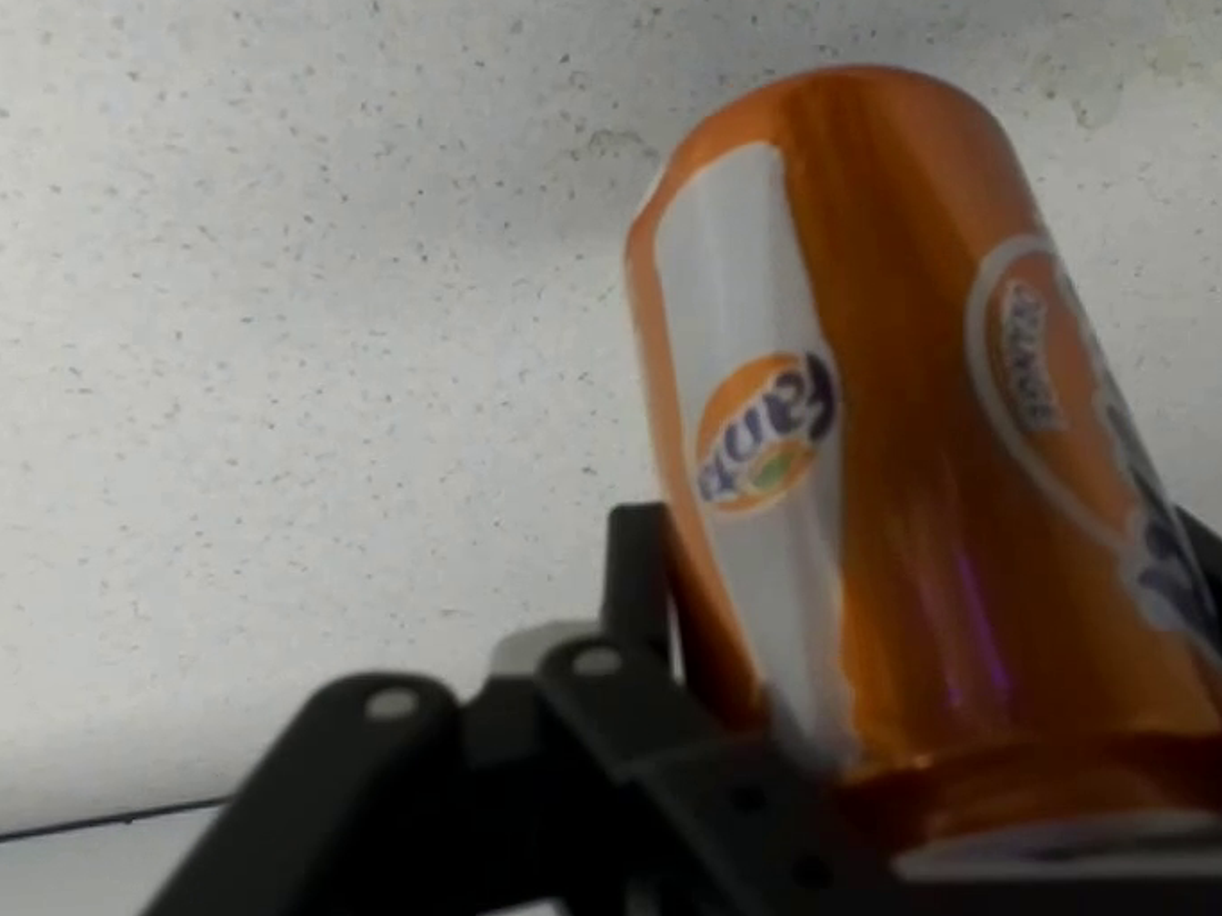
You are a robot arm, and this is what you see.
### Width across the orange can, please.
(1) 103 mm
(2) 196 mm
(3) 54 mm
3

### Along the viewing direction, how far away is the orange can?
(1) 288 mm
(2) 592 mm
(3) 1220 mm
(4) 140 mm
4

